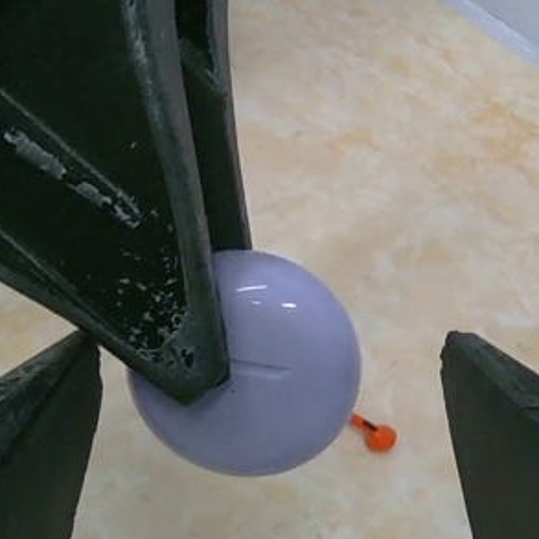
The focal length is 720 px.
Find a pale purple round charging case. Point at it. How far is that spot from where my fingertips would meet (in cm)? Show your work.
Where the fingertips would meet: at (278, 346), depth ≈ 14.9 cm
Pale purple round charging case: at (286, 400), depth ≈ 14.1 cm
Ahead = object depth − fingertip depth = 14.1 − 14.9 = -0.8 cm
Right of the fingertips ≈ 0.2 cm
Down from the fingertips ≈ 0.9 cm
Total distance = √(ahead² + right² + down²) = √((-0.8)² + 0.2² + 0.9²) = 1.2 cm
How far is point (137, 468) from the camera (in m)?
0.339
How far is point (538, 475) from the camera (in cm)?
9.5
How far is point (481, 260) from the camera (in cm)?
47.1
